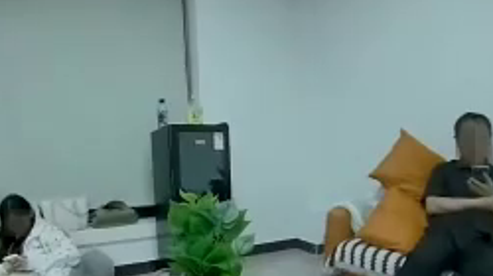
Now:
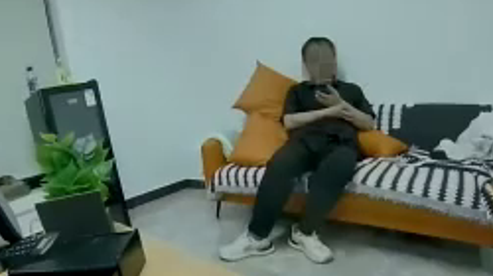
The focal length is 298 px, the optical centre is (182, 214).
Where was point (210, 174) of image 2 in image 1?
[331, 246]
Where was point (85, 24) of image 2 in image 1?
[222, 64]
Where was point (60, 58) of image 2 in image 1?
[193, 95]
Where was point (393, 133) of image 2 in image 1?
out of view
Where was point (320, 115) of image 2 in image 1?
[469, 204]
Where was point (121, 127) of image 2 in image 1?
[241, 173]
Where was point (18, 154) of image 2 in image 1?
[135, 182]
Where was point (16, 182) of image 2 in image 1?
[127, 209]
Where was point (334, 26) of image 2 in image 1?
[490, 102]
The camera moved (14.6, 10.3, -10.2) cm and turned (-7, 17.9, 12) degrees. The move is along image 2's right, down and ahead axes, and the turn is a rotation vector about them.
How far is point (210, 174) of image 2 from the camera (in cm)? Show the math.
Same point in image 1: (331, 246)
Lens distortion: too large to triangulate
Estimated depth: about 194.0 cm
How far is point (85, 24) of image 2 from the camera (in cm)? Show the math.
Same point in image 1: (222, 64)
Lens distortion: too large to triangulate
Estimated depth: about 212.4 cm
